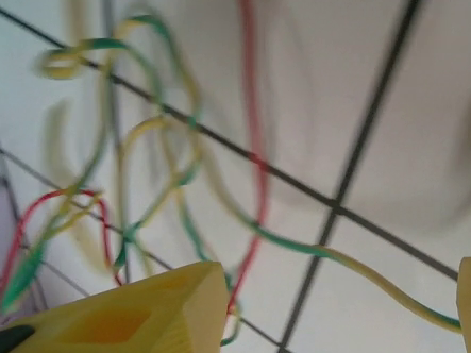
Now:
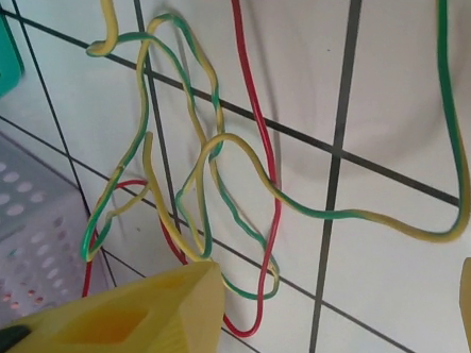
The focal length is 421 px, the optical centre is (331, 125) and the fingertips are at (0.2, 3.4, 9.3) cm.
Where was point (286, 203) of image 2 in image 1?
[268, 242]
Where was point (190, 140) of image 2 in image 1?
[156, 160]
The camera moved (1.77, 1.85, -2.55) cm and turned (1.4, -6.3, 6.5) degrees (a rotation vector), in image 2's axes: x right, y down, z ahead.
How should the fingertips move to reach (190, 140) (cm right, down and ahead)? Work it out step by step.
Same point in image 1: (156, 160)
Lens distortion: small
With the camera's turn undone = (156, 160) rotated by (-1.4, 6.3, -6.5) degrees = (213, 185)
Shift in y = 185 − 140 = 45 px
Pixels from centre = 185 − 125 = 60 px
Depth = (focal length × move down − pixels from centre × move ahead) / shift = (421 × 1.85 − 60 × (-2.55)) / 45 = (778.85 − (-153)) / 45 = 931.85 / 45 = 20.7 cm
Right of the camera = (x − centre x) × depth / focal length = (190 − 331) × 20.7 / 421 = -6.9 cm
Down from the camera = (y − centre y) × depth / focal length = (140 − 125) × 20.7 / 421 = 0.7 cm
Offset = (right, down, depth) − fingertips = (-6.9, 0.7, 20.7) − (0.2, 3.4, 9.3) = (-7.1, -2.7, 11.4) cm
Would closing now pinch that exact spot? no
